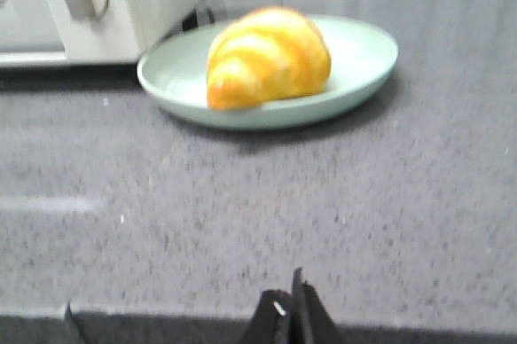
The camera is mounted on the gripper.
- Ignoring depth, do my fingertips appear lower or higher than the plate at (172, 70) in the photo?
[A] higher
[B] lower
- B
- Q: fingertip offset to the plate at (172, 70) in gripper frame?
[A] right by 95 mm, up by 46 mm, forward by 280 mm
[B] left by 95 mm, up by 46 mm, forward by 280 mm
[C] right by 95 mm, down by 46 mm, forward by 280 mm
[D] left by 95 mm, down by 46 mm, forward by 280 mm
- B
